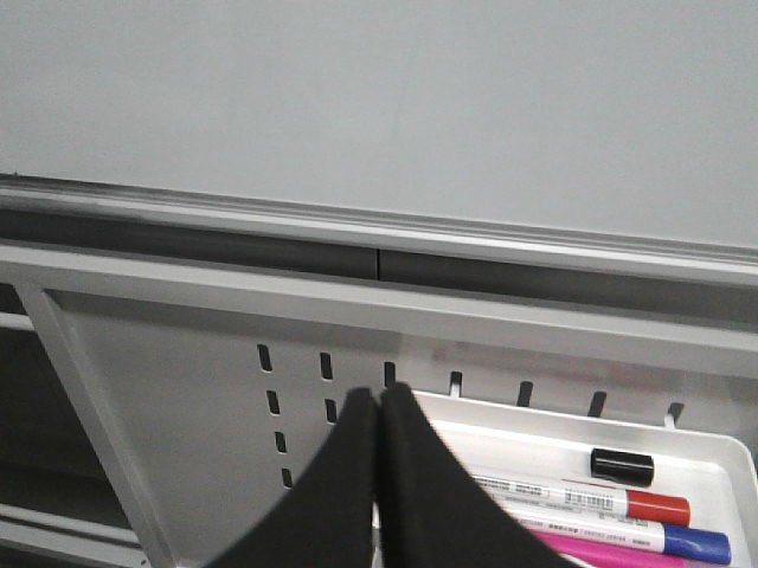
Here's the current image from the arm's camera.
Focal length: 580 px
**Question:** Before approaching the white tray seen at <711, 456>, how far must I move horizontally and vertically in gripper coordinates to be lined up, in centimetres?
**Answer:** Move the gripper 18.3 cm right and 13.8 cm down.

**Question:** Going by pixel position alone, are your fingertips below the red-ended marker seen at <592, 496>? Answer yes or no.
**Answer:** No.

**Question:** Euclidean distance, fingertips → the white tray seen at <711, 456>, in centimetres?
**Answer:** About 28.3 cm straight-line.

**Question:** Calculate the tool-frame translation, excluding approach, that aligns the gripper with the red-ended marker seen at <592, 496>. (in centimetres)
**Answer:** Go 11.3 cm right and 15.0 cm down.

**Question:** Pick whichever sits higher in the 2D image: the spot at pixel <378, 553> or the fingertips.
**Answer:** The fingertips are higher in the 2D image.

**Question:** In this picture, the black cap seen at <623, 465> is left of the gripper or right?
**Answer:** Hmm, right.

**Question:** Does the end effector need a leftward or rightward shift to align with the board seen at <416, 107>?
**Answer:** I'd say right.

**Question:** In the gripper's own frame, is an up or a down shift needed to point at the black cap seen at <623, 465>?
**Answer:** To aim directly at the black cap seen at <623, 465>, the end effector must shift, in its own frame, down.

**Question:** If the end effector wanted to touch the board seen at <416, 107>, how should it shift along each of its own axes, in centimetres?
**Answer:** The hand-frame displacement from the fingertips to the board seen at <416, 107> is 1.5 cm right, 5.0 cm up and 15.0 cm forward.

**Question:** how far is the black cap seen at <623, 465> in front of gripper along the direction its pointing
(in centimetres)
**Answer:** About 16.5 cm along the axis.

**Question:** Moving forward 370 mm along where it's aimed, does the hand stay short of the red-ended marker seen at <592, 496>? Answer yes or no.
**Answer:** no

